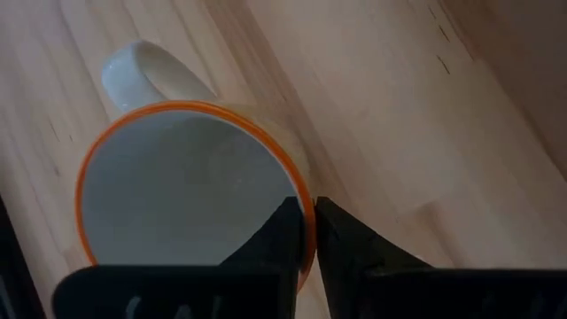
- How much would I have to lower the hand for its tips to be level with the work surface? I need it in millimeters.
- 90 millimeters.
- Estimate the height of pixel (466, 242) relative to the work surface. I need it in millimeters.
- 0 millimeters.
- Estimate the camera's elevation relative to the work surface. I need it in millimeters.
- 200 millimeters.
